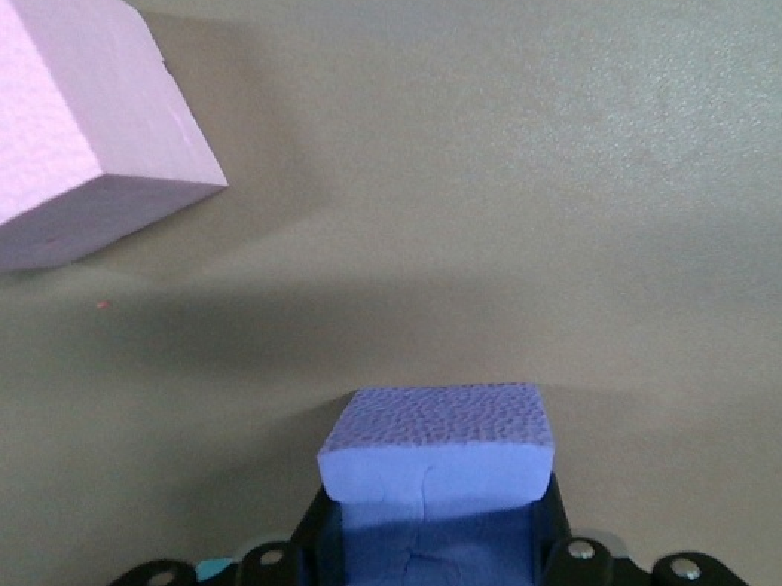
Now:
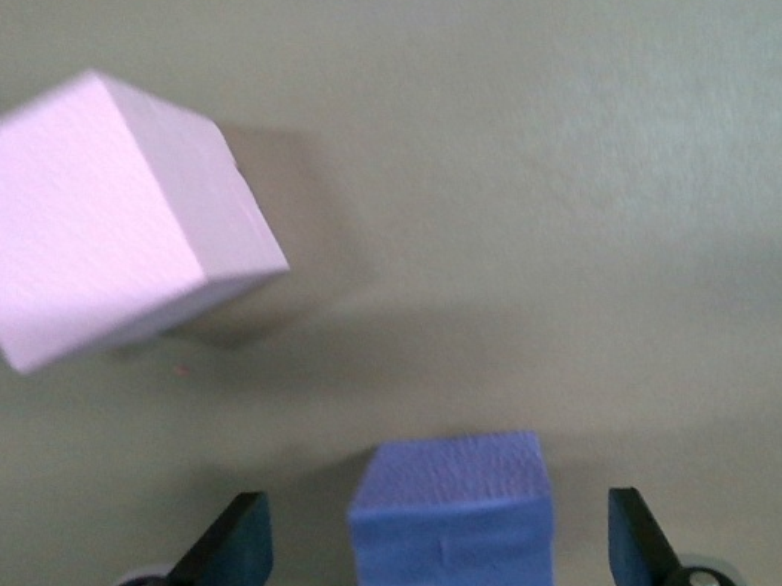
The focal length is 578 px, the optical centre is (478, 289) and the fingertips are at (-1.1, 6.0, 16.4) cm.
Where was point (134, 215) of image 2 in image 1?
[6, 88]
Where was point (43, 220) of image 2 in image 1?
out of view
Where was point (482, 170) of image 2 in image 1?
[453, 78]
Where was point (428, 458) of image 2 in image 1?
[413, 404]
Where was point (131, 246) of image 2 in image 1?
[4, 128]
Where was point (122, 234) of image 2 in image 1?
out of view
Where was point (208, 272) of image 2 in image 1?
[108, 167]
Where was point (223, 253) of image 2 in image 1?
[133, 150]
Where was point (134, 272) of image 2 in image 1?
[12, 163]
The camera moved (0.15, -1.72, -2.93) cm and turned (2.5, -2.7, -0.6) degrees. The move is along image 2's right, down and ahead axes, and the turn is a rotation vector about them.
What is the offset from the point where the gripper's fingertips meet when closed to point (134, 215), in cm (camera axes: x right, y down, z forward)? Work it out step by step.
Same point in image 1: (6, 88)
Lens distortion: small
Without the rotation = (6, 88) rotated by (-2.5, 2.7, 0.6) degrees = (58, 118)
Parallax in y = 118 - 215 = -97 px
Pixels from centre = 118 - 289 = -171 px
Depth = (focal length * move down - pixels from centre * move ahead) / parallax = (578 * (-1.72) - (-171) * (-2.93)) / (-97) = (-994.16 - 501.03) / (-97) = -1495.19 / (-97) = 15.4 cm
Right of the camera = (x - centre x) * depth / focal length = (134 - 478) * 15.4 / 578 = -9.2 cm
Down from the camera = (y - centre y) * depth / focal length = (215 - 289) * 15.4 / 578 = -2.0 cm
Offset = (right, down, depth) - fingertips = (-9.2, -2.0, 15.4) - (-1.1, 6.0, 16.4) = (-8.1, -8.0, -1.0) cm
Between the fingers? no
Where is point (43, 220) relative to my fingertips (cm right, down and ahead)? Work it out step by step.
Same point in image 1: out of view, so can't triangulate
Depth by eye: about 15.1 cm
Right of the camera = (x - centre x) * depth / focal length = (43 - 478) * 15.1 / 578 = -11.4 cm
Down from the camera = (y - centre y) * depth / focal length = (220 - 289) * 15.1 / 578 = -1.8 cm
Offset = (right, down, depth) - fingertips = (-11.4, -1.8, 15.1) - (-1.1, 6.0, 16.4) = (-10.3, -7.8, -1.3) cm
Between the fingers? no
